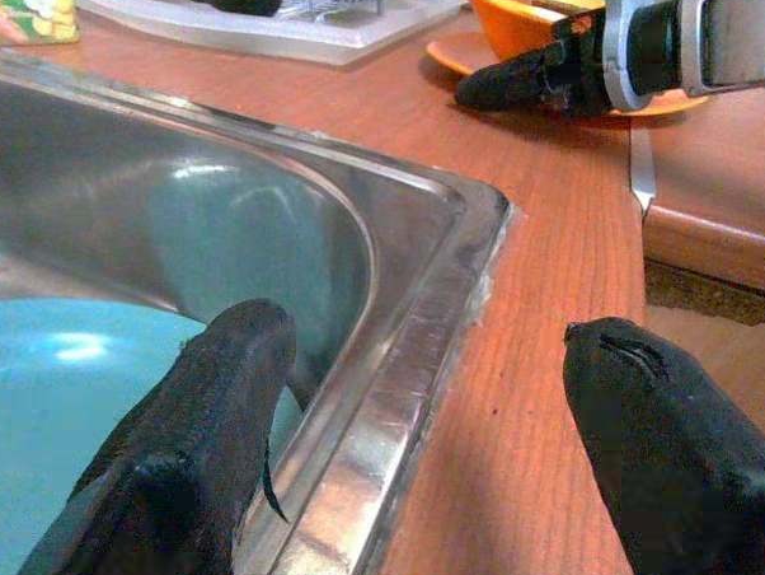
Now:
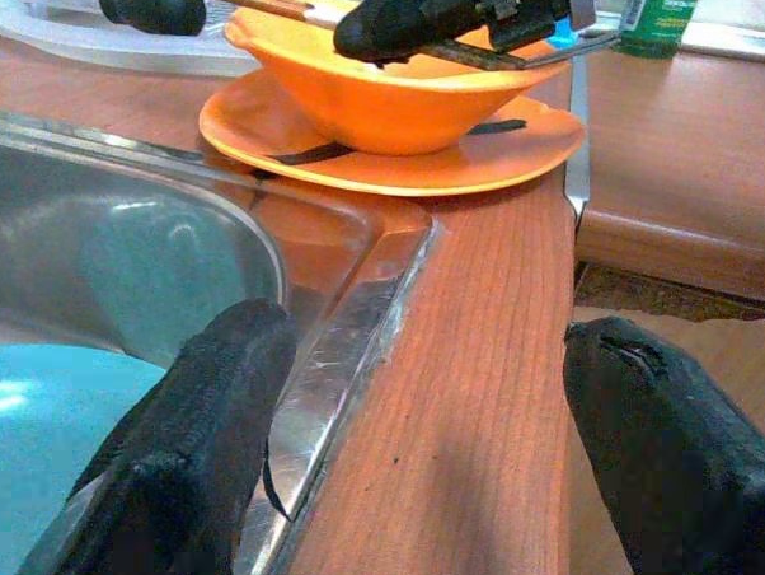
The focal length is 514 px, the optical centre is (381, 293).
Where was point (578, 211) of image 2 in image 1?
[645, 206]
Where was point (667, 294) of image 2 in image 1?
[723, 295]
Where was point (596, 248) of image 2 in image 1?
[660, 244]
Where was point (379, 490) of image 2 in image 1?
[482, 436]
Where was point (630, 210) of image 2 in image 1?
[695, 209]
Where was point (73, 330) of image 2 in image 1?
[137, 290]
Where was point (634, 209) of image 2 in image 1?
[698, 208]
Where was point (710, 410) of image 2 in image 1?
on the gripper
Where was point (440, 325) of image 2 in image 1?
[524, 297]
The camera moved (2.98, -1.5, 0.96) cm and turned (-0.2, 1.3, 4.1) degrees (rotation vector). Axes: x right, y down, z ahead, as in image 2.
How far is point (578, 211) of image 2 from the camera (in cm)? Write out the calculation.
Same point in image 1: (645, 206)
Lens distortion: small
Without the rotation = (645, 206) rotated by (0.2, -1.3, -4.1) degrees = (624, 187)
Parallax in x = 624 - 578 = 46 px
Pixels from centre = 624 - 381 = 243 px
Depth = (focal length · move right - pixels from centre · move ahead) / parallax = (514 · 2.98 - 243 · 0.96) / 46 = (1531.72 - 233.28) / 46 = 1298.44 / 46 = 28.2 cm
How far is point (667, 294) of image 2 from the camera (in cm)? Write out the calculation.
Same point in image 1: (723, 295)
Lens distortion: small
Without the rotation = (723, 295) rotated by (0.2, -1.3, -4.1) degrees = (706, 270)
Parallax in x = 706 - 667 = 39 px
Pixels from centre = 706 - 381 = 325 px
Depth = (focal length · move right - pixels from centre · move ahead) / parallax = (514 · 2.98 - 325 · 0.96) / 39 = (1531.72 - 312) / 39 = 1219.72 / 39 = 31.3 cm
